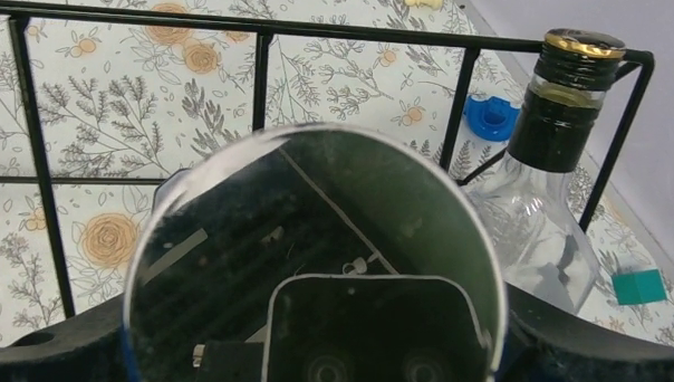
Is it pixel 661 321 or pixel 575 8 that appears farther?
pixel 661 321

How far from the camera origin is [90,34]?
1.246 feet

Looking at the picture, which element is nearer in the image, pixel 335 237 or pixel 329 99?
pixel 335 237

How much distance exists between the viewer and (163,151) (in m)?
0.367

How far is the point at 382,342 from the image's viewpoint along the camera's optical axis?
0.257 feet

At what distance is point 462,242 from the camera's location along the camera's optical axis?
9.1 cm

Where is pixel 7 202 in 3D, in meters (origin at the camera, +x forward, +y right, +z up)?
(0.335, -0.234, -0.008)

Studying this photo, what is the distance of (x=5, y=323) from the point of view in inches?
12.41

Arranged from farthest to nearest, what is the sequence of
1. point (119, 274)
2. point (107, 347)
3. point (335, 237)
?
point (119, 274), point (335, 237), point (107, 347)

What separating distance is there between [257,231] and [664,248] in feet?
1.513

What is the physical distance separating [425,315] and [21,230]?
1.131 ft

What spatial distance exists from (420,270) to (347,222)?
1.7cm

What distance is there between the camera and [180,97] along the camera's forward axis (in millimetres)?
381

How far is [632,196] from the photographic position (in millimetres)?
438

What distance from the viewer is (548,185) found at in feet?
0.663

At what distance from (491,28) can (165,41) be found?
29.8 cm

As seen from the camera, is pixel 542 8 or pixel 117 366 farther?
pixel 542 8

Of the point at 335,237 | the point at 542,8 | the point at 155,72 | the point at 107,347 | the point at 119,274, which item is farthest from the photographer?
the point at 542,8

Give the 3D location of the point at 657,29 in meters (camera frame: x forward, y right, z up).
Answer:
(0.344, 0.228, 0.115)

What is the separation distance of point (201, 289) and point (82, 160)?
0.316 m

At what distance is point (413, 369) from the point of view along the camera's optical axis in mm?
77

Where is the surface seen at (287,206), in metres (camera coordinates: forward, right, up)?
(0.093, -0.010, -0.003)

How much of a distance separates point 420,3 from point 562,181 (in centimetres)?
30.2
